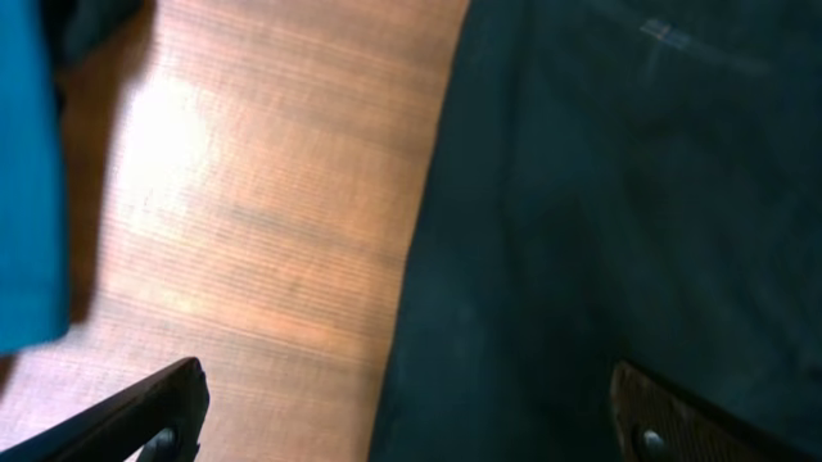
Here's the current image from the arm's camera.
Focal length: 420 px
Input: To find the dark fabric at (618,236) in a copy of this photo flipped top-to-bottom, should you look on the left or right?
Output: Right
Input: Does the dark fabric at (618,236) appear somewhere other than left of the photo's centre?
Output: Yes
